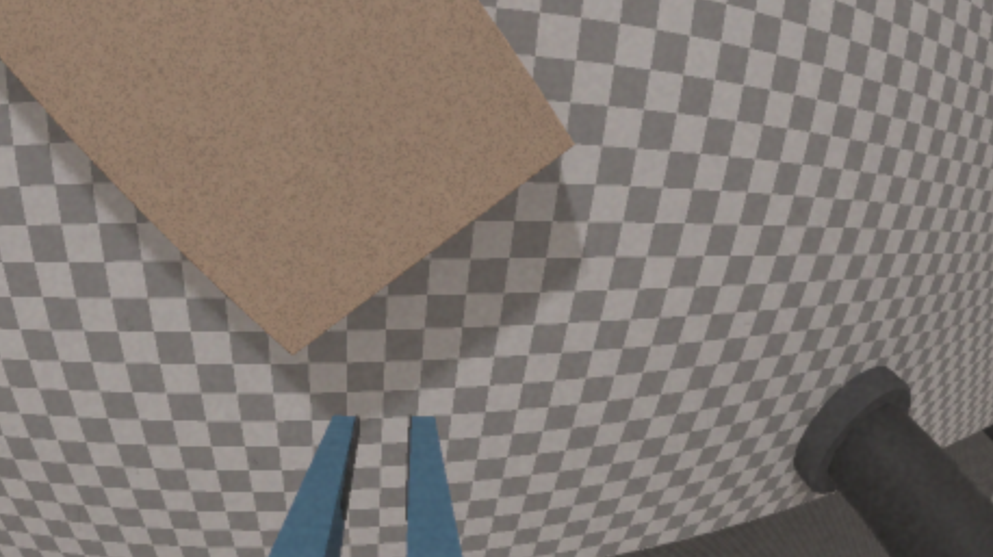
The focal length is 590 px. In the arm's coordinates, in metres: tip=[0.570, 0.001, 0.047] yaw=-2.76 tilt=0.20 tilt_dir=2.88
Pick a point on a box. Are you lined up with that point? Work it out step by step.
Box: at (243, 61)
Where the gripper would land: (361, 277)
Offset right in the picture: about -0.028 m
Offset up in the picture: about 0.076 m
Picture right, in the arm's axes = (cos(yaw), sin(yaw)) = (cos(-2.76), sin(-2.76)) = (-0.928, -0.372)
Picture up, in the arm's axes = (-sin(yaw), cos(yaw)) = (0.372, -0.928)
Move = offset right * picture right + offset up * picture up = -0.028 * (-0.928, -0.372) + 0.076 * (0.372, -0.928) = (0.054, -0.060) m
Target = tip + move = (0.570, 0.001) + (0.054, -0.060) = (0.624, -0.059) m
Length of the move = sqrt(0.054^2 + (-0.060)^2) = 0.081 m
Lined up (within 0.02 m)? 0.081 >= 0.02, so no
